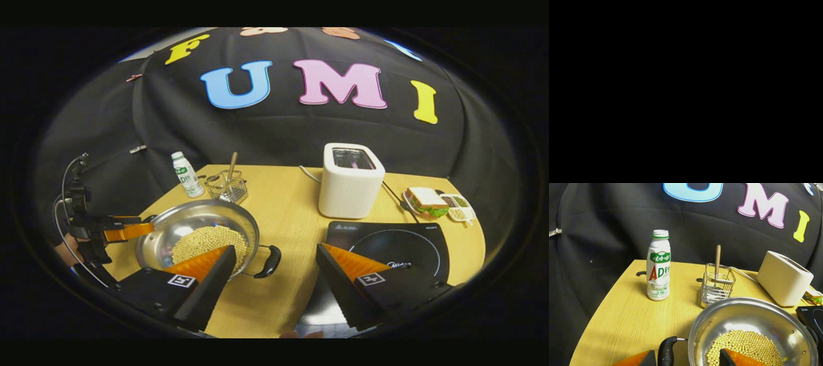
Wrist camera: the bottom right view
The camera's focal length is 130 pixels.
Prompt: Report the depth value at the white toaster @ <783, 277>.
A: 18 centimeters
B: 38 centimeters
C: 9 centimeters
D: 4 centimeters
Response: B

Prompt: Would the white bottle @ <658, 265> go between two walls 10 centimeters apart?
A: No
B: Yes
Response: B

